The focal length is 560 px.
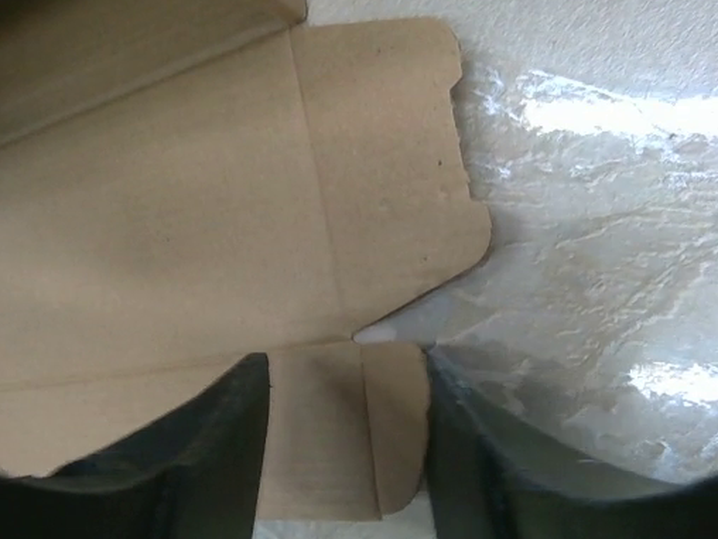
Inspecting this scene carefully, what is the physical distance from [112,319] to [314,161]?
0.311 ft

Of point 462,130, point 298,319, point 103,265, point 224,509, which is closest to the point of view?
point 224,509

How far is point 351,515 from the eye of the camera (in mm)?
164

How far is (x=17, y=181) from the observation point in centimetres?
20.5

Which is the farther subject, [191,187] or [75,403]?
[75,403]

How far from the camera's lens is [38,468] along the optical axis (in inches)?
8.43

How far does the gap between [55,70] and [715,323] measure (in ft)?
0.702

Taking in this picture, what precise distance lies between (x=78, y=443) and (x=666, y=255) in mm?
206

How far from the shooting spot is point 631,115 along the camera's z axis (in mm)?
129

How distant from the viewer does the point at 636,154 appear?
0.129 metres

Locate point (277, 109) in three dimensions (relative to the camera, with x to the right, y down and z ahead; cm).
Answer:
(-2.4, -4.6, 16.2)

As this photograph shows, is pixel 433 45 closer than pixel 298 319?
Yes

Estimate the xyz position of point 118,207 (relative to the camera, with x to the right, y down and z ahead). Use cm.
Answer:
(-8.2, -2.1, 18.7)

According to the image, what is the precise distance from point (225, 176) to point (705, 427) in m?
0.144

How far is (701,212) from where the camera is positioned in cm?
12.5

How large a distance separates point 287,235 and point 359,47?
5.5 centimetres

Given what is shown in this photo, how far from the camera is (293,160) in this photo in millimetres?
162

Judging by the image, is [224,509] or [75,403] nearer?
[224,509]

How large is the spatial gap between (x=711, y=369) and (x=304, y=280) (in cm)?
10.5

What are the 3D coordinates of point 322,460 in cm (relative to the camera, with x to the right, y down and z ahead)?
(-1.1, 5.8, 16.6)

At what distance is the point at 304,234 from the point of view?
162mm

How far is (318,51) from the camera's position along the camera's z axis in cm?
15.6

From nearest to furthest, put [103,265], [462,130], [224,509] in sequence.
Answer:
[224,509]
[462,130]
[103,265]
